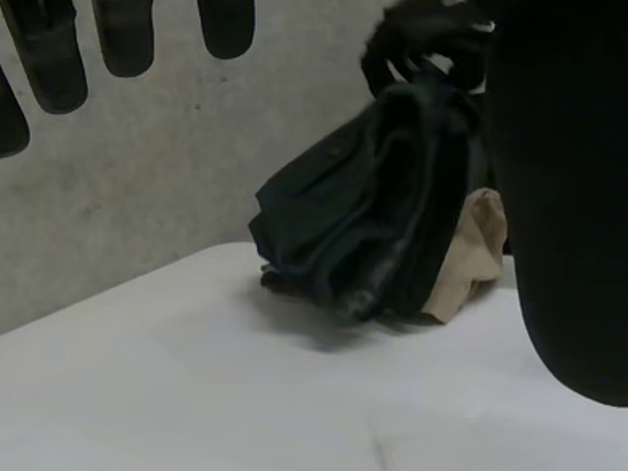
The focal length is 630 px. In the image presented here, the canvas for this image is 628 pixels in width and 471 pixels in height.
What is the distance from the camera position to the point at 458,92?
1.834 feet

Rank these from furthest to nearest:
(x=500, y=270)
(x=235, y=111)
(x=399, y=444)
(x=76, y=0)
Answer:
(x=235, y=111) → (x=76, y=0) → (x=500, y=270) → (x=399, y=444)

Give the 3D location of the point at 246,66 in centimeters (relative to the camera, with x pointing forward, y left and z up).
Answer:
(103.0, 11.0, 26.8)

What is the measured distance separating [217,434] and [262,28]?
787 mm

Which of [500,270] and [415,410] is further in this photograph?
[500,270]

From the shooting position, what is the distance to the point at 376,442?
0.404 metres

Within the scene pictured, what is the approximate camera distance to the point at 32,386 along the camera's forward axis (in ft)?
1.773

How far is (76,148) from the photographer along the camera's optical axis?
2.547 ft

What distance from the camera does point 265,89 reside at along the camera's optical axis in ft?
3.518

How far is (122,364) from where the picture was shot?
1.856 feet

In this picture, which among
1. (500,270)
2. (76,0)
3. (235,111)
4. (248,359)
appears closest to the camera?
(248,359)

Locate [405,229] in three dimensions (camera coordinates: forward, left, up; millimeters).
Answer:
(528, -74, 4)

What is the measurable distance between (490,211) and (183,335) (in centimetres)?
32.5

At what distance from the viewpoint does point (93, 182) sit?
801mm

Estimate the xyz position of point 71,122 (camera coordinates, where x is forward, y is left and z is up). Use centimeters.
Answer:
(77.0, 30.1, 14.0)

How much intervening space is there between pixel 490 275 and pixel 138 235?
476 mm

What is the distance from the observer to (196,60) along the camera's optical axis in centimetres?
94.0

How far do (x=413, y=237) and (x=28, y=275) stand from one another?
0.468 metres

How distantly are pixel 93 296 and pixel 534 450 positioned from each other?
59.8 cm

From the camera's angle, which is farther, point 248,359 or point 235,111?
point 235,111

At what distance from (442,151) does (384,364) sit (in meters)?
0.178

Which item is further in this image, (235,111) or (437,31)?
(235,111)

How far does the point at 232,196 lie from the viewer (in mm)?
1020
